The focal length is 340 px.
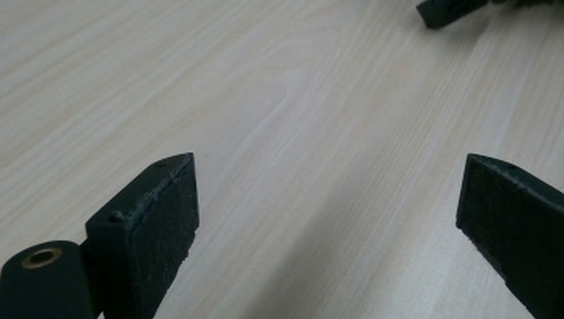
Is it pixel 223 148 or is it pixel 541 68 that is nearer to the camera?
pixel 223 148

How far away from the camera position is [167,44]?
0.733ft

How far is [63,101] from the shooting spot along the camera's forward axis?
200 millimetres

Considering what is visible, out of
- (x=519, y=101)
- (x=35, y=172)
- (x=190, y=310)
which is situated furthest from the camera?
(x=519, y=101)

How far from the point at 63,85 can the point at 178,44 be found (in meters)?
0.071

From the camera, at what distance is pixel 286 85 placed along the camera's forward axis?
0.693 ft

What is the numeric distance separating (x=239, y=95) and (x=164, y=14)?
88 millimetres

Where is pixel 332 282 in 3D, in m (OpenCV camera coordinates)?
(0.023, 0.057, 0.158)

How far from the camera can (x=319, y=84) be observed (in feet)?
0.699

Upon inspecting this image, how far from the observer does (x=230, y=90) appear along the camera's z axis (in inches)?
8.18

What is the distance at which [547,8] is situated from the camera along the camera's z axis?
258 millimetres

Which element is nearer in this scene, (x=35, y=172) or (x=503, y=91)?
(x=35, y=172)

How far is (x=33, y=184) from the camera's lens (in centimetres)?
17.5

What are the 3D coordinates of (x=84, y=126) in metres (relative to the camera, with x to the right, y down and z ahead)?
(-0.109, -0.018, 0.192)

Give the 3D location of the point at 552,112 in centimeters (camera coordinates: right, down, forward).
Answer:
(17.4, -3.0, 20.9)

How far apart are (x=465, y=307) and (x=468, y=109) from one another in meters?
0.118

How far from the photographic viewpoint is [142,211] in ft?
0.230

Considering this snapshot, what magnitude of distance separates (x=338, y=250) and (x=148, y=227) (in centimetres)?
11.2

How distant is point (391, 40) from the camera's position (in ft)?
0.772

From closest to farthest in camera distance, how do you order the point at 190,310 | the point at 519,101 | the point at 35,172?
1. the point at 190,310
2. the point at 35,172
3. the point at 519,101

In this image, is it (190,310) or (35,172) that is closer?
(190,310)

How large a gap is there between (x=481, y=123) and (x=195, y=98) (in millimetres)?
175

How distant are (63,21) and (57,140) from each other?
9.5 cm
